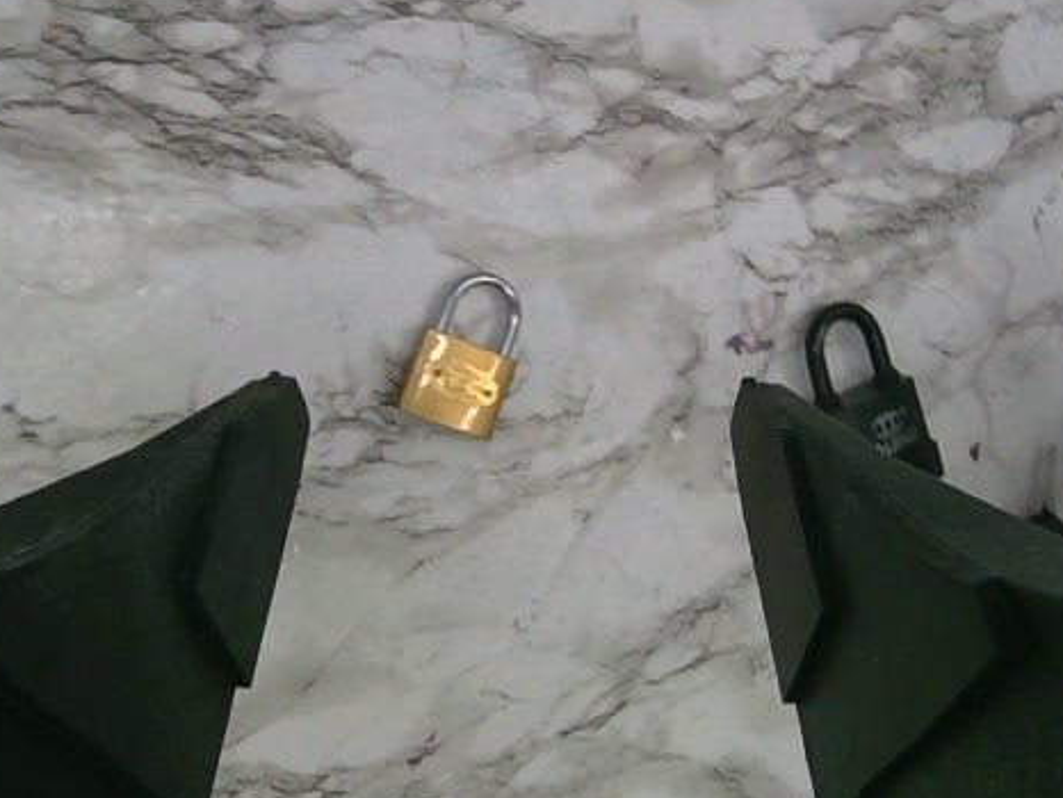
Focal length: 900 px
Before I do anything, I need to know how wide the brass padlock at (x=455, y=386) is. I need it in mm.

I'd say 35 mm.

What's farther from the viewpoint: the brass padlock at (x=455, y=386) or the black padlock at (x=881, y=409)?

The more distant is the black padlock.

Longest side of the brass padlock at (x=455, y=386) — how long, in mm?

59 mm or so.

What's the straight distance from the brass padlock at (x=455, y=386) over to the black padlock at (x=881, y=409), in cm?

About 18.6 cm apart.

